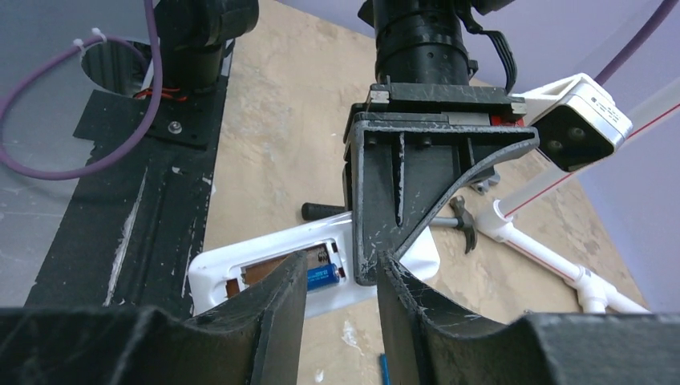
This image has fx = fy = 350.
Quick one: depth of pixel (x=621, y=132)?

7.4 inches.

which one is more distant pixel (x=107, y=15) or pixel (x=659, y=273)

Pixel (x=659, y=273).

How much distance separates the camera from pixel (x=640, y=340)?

1.2 inches.

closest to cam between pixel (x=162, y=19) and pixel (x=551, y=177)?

Pixel (x=162, y=19).

